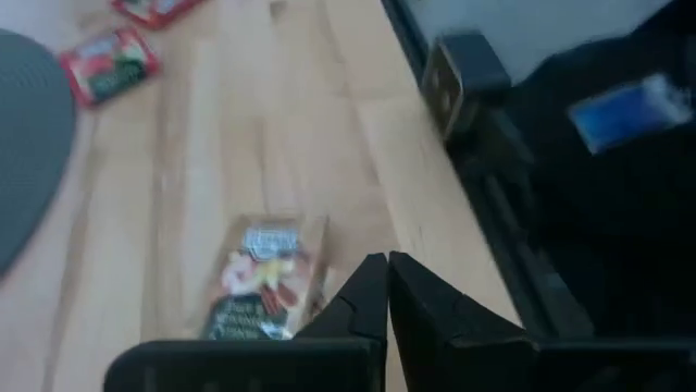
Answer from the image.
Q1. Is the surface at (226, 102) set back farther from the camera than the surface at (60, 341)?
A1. yes

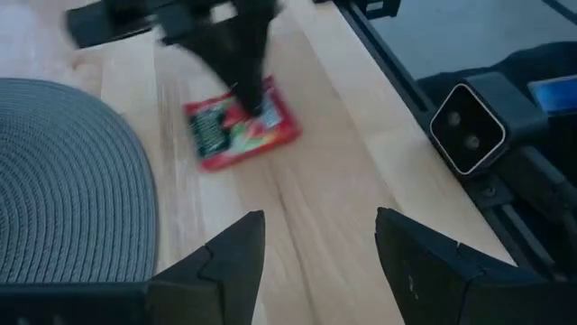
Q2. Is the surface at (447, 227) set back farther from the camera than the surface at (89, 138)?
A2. no

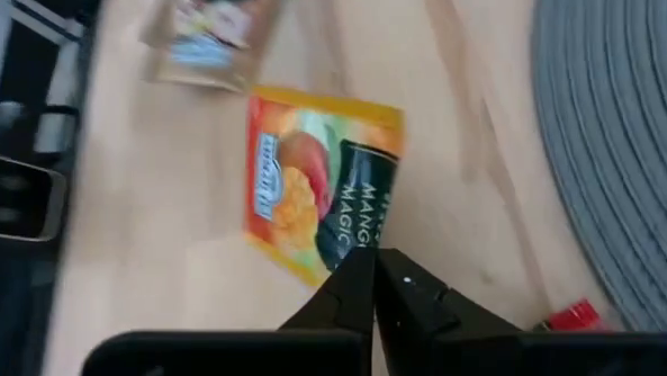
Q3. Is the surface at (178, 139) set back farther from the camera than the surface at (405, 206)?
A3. yes

